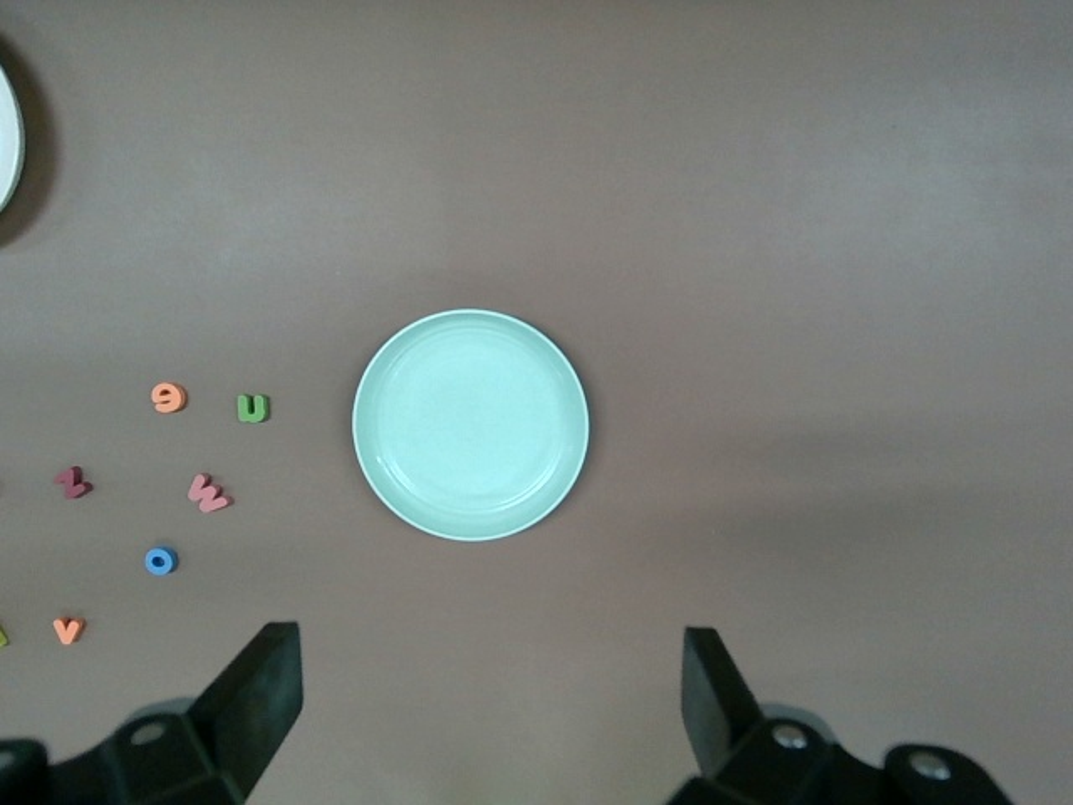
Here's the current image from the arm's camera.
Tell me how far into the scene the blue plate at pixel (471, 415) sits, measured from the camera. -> 56.7 centimetres
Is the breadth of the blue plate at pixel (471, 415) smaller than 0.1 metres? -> No
